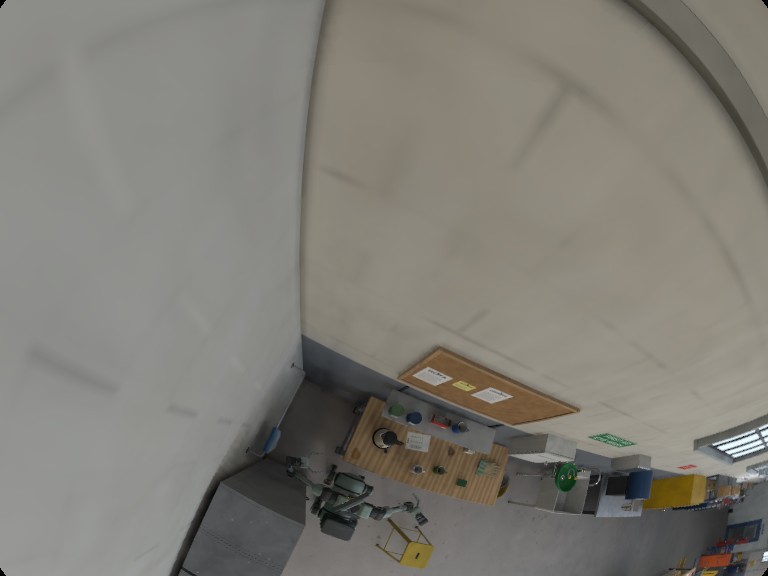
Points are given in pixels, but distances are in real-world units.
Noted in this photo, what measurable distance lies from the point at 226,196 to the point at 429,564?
3883mm

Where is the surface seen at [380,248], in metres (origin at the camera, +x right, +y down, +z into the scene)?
(-0.010, -0.116, 0.835)

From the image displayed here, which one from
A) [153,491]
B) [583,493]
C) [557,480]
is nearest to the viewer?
[153,491]

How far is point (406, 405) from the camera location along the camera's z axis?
184.9cm

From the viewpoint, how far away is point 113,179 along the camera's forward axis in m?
0.202

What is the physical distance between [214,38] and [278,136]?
0.940 ft

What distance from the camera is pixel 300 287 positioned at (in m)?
1.239

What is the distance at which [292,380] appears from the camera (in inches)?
89.02

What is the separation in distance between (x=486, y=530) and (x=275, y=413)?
2981 millimetres

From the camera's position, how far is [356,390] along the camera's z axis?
2.427m

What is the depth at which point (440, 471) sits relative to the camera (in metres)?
2.056

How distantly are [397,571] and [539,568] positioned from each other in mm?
2240

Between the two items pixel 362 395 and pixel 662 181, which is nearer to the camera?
pixel 662 181

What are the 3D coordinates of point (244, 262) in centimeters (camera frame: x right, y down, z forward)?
(-33.9, -6.2, 63.8)

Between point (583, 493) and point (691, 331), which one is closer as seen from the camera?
point (691, 331)

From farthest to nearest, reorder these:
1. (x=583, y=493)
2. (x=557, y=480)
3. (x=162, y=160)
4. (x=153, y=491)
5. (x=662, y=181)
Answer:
(x=583, y=493) > (x=557, y=480) > (x=153, y=491) > (x=662, y=181) > (x=162, y=160)

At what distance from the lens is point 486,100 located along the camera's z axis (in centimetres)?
40.7

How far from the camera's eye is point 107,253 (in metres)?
0.236

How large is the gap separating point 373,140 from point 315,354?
5.627ft

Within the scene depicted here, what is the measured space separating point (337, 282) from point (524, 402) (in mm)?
1127

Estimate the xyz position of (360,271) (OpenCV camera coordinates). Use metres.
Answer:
(-0.079, -0.056, 0.966)

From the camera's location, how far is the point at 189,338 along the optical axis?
51.6 centimetres

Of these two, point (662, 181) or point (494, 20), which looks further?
point (662, 181)
